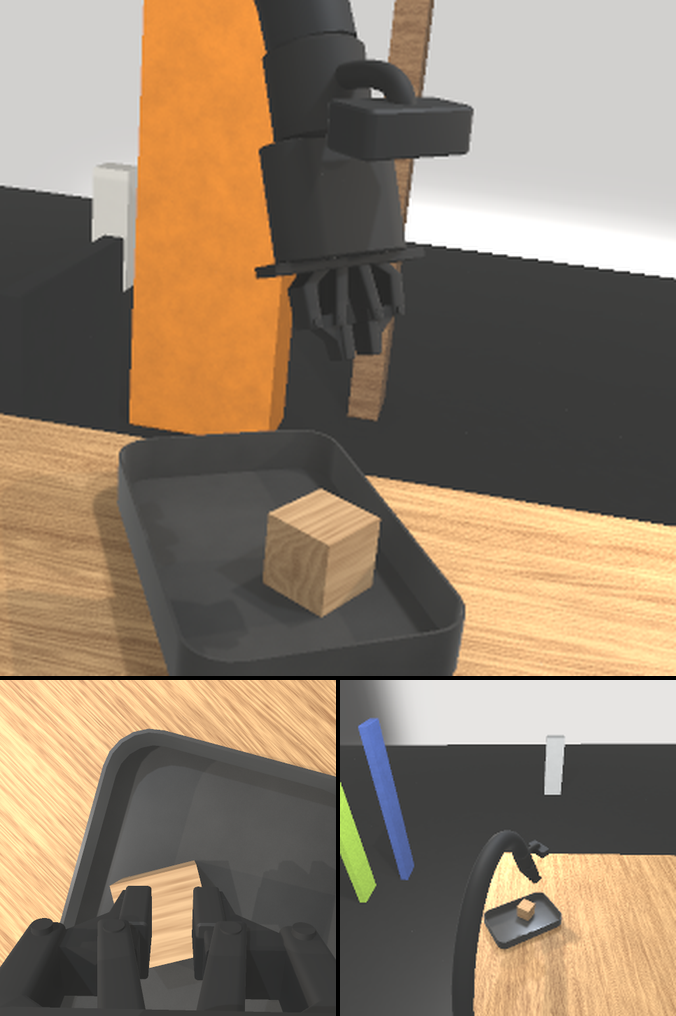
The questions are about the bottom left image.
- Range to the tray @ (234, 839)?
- Roughly 26.5 cm
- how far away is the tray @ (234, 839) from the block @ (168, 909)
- Roughly 7.3 cm
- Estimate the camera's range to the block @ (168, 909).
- Roughly 22.0 cm
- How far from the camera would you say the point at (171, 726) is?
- Roughly 26.9 cm
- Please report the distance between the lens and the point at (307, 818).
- Roughly 26.3 cm
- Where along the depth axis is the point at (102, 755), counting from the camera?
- Roughly 27.1 cm
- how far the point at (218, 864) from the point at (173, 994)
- Roughly 8.8 cm
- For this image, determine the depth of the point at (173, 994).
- Roughly 26.8 cm
